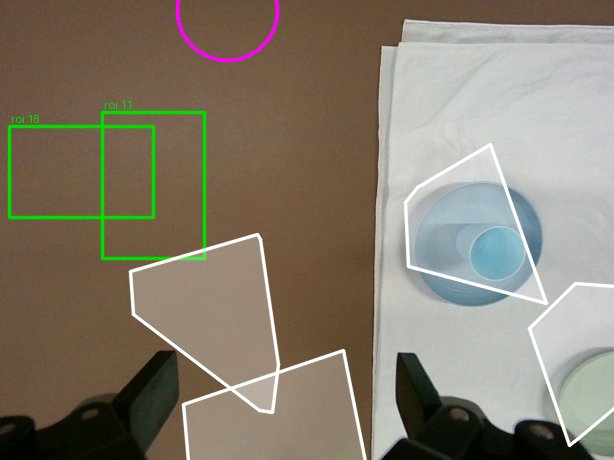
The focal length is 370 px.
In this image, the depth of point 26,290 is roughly 0.62 meters.
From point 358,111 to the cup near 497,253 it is 0.29 meters.
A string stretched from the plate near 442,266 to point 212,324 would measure 0.39 meters.
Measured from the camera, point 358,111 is 0.56 meters away.
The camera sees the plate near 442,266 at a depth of 0.59 meters.
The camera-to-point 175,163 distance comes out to 0.58 meters.
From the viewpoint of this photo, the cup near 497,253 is 0.54 meters away.
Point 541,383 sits 0.63 meters from the camera.
